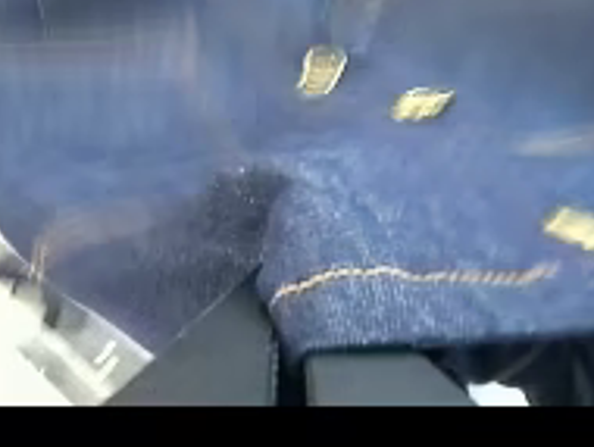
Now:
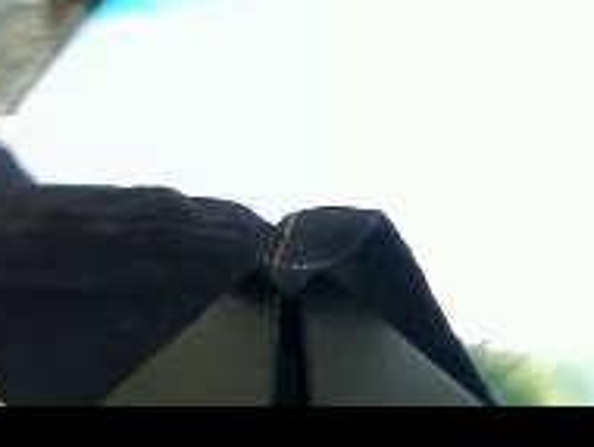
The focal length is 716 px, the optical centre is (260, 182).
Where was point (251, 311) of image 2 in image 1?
on the gripper
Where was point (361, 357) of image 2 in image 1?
on the gripper
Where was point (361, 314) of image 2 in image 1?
on the gripper
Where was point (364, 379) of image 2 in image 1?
on the gripper
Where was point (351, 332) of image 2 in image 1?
on the gripper
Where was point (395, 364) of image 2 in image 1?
on the gripper
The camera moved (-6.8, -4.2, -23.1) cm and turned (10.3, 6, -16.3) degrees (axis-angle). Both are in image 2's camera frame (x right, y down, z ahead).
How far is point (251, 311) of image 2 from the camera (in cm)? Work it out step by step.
In image 1: it moves with the camera, so can't triangulate
Depth by eye ≈ 13.3 cm
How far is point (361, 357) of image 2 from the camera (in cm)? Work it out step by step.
In image 1: it moves with the camera, so can't triangulate
Depth by eye ≈ 11.4 cm
